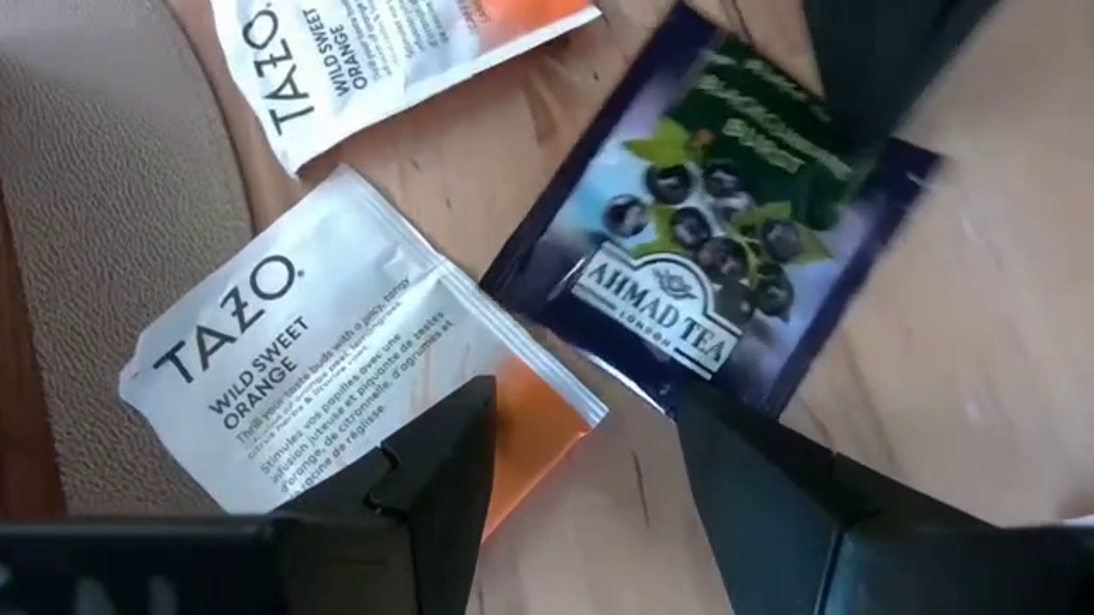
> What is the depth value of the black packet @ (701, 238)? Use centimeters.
11.4 cm
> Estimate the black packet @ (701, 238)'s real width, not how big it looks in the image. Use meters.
0.064 m
